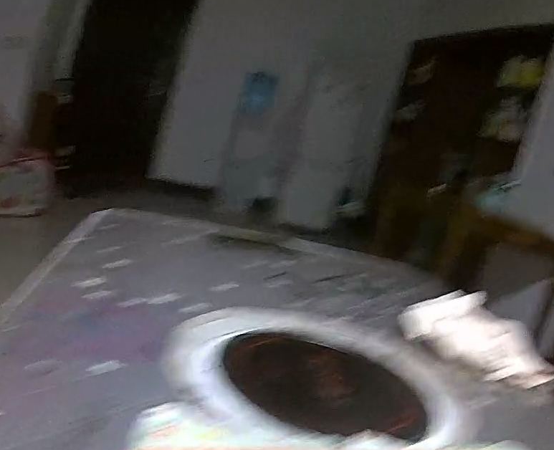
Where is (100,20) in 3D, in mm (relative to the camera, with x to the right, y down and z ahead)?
(-1641, -1938, 4486)

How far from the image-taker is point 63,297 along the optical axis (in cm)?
56.3

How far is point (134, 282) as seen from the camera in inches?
26.07

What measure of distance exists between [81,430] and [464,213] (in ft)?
7.093

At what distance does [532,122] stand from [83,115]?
369.0 cm

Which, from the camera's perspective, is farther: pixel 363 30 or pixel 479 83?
pixel 363 30

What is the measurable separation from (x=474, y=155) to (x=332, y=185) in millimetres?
1438

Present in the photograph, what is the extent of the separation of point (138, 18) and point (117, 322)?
15.271 feet

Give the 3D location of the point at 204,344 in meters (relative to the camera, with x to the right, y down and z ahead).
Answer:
(-0.075, 0.119, 0.532)

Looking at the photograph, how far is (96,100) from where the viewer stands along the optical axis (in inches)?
181.94

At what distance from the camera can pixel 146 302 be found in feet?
1.977

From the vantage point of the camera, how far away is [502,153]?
333.9 centimetres

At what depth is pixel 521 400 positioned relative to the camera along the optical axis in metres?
0.573

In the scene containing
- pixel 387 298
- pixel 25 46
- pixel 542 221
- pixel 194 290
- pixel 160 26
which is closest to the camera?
pixel 194 290

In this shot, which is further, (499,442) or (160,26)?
(160,26)

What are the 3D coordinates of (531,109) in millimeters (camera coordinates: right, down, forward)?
(1592, -822, 3136)

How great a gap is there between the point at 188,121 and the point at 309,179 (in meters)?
1.244

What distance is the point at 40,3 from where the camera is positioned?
141.13 inches

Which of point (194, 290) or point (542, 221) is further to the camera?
point (542, 221)

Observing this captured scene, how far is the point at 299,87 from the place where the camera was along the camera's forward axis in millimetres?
4884

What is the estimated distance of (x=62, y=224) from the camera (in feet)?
10.601

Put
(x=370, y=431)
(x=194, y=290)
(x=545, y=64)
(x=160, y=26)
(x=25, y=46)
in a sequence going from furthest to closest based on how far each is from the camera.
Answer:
(x=160, y=26) > (x=25, y=46) > (x=545, y=64) > (x=194, y=290) > (x=370, y=431)

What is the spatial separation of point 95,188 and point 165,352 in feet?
13.945
